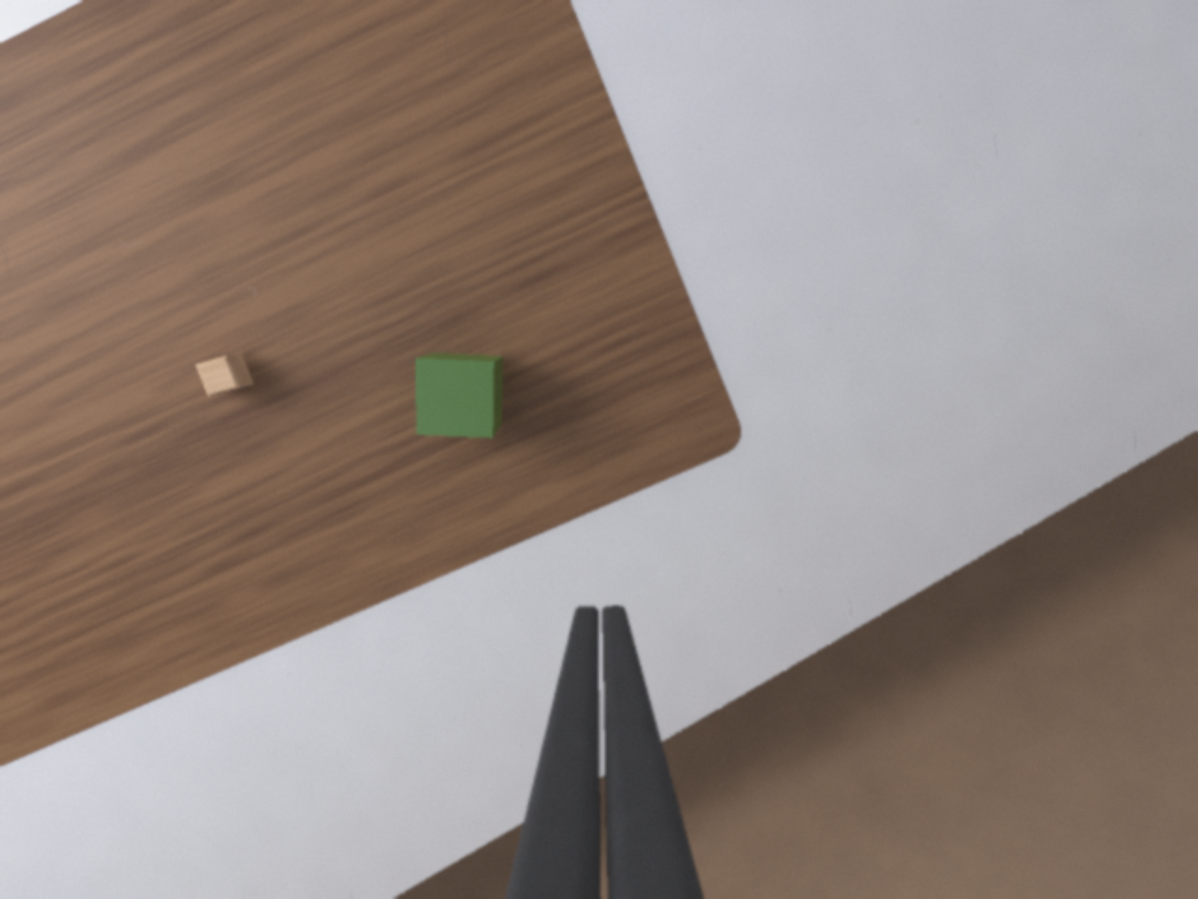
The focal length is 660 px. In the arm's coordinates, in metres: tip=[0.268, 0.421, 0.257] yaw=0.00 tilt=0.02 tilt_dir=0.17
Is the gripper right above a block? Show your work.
Block: pixel (459, 394)
Where the gripper would land: (587, 404)
Gap right in the image ≈ -0.074 m
Gap up in the image ≈ 0.013 m
Image right, in the arm's axes = (cos(yaw), sin(yaw)) = (cos(0.00), sin(0.00)) = (1.000, 0.000)
Image up, in the arm's axes = (-sin(yaw), cos(yaw)) = (0.000, 1.000)
Move = gap right * image right + gap up * image up = -0.074 * (1.000, 0.000) + 0.013 * (0.000, 1.000) = (-0.074, 0.013) m
Goal = tip + move = (0.268, 0.421) + (-0.074, 0.013) = (0.194, 0.434) m
Length of the move = sqrt((-0.074)^2 + 0.013^2) = 0.075 m
Lined up (within 0.02 m)? 0.075 >= 0.02, so no
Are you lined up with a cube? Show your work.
Cube: pixel (223, 373)
Where the gripper would land: (587, 404)
Gap right in the image ≈ -0.218 m
Gap up in the image ≈ 0.025 m
Image right, in the arm's axes = (cos(yaw), sin(yaw)) = (cos(0.00), sin(0.00)) = (1.000, 0.000)
Image up, in the arm's axes = (-sin(yaw), cos(yaw)) = (0.000, 1.000)
Move = gap right * image right + gap up * image up = -0.218 * (1.000, 0.000) + 0.025 * (0.000, 1.000) = (-0.218, 0.025) m
Goal = tip + move = (0.268, 0.421) + (-0.218, 0.025) = (0.050, 0.446) m
Length of the move = sqrt((-0.218)^2 + 0.025^2) = 0.219 m
Lined up (within 0.02 m)? 0.219 >= 0.02, so no
